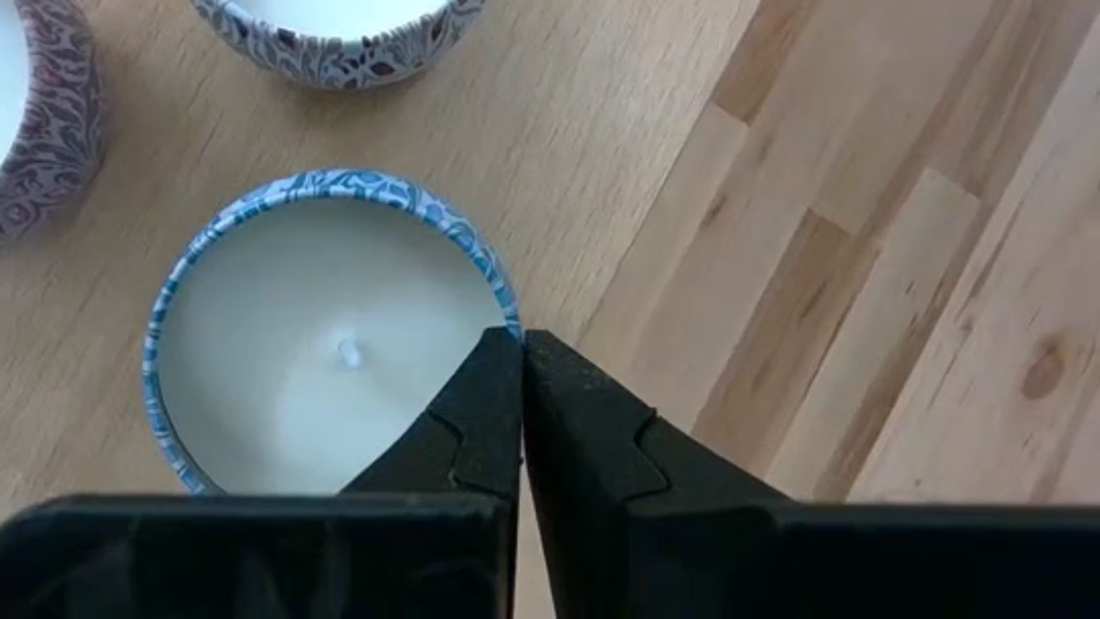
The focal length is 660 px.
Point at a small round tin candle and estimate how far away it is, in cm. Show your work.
Location: (335, 296)
Opposite edges: (164, 450), (449, 207)
Size in the image = sqrt((449 - 164)^2 + (450 - 207)^2) = 375 px
Real size ≈ 6.2 cm
Depth = focal length * real size / size in the image = 660 * 6.2 / 375 = 10.9 cm
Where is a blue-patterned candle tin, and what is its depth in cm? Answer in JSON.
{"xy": [375, 188], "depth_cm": 10.5}
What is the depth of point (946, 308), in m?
0.326
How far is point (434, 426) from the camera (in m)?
0.072
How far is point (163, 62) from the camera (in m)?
0.140
